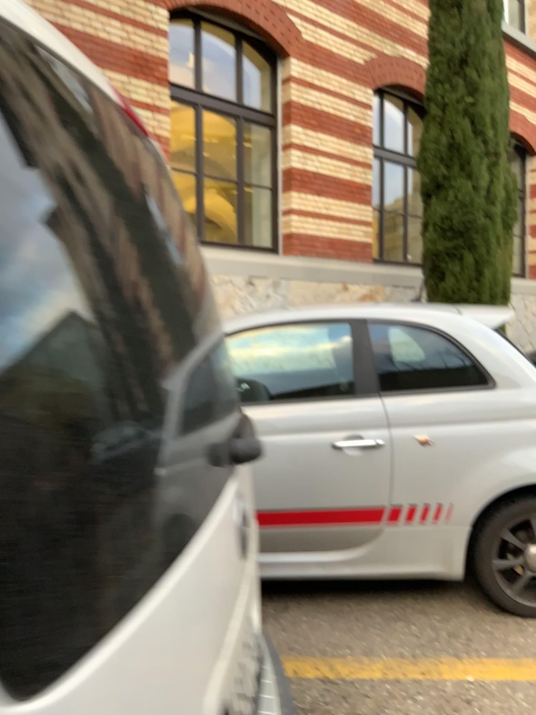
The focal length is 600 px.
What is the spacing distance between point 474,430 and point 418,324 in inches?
22.3

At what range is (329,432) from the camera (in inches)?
108

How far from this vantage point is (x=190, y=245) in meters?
1.04

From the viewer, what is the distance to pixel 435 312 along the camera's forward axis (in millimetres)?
3021

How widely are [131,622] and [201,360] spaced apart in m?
0.45

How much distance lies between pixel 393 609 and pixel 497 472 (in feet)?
2.60

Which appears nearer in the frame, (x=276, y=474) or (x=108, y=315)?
(x=108, y=315)

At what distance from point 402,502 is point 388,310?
2.97 ft

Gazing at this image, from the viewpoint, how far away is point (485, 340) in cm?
287

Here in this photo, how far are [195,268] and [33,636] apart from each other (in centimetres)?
67

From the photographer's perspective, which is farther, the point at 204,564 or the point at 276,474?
the point at 276,474

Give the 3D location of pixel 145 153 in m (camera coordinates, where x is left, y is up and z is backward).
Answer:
(0.17, 0.28, -0.86)

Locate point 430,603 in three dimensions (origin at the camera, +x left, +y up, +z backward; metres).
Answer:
(-0.77, -1.19, -2.83)

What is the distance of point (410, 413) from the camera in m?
2.76

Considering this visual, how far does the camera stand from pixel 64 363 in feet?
1.64

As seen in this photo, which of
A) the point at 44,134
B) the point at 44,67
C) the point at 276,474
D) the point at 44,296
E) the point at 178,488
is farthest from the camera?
the point at 276,474

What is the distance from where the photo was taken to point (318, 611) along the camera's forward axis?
2.77 m

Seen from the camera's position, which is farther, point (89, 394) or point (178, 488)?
point (178, 488)

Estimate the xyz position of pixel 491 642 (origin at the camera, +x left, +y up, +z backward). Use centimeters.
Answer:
(-94, -122, -251)

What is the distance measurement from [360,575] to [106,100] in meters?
2.54

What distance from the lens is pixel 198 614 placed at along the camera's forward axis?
729 millimetres

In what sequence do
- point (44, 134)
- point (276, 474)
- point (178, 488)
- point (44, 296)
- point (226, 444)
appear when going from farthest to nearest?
point (276, 474), point (226, 444), point (178, 488), point (44, 134), point (44, 296)

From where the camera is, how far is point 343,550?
9.12ft
